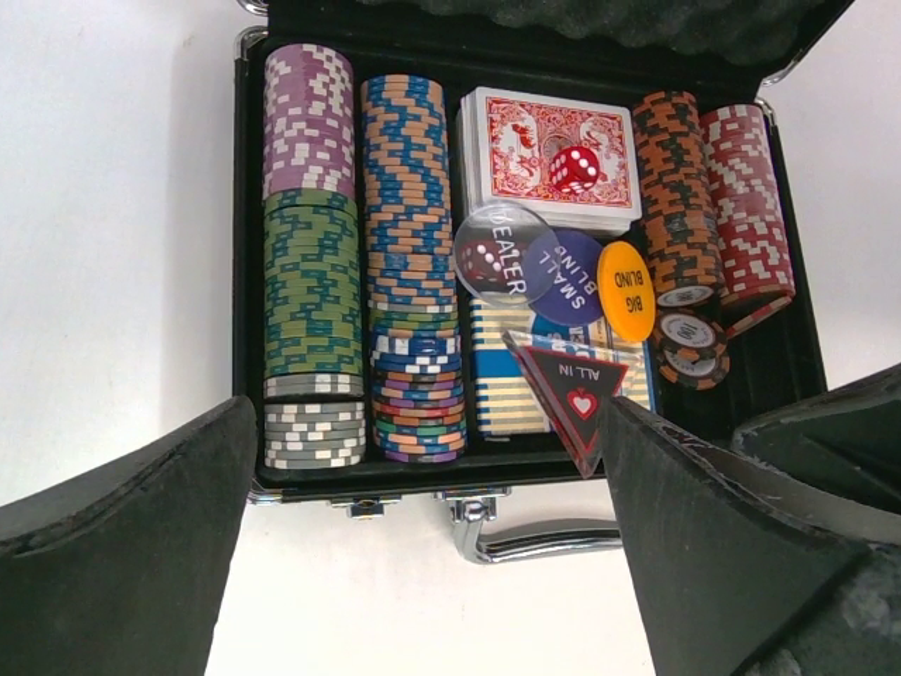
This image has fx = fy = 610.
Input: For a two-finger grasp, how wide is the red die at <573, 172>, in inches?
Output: Best guess: 0.9in.
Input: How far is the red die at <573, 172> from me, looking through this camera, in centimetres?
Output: 28.7cm or so.
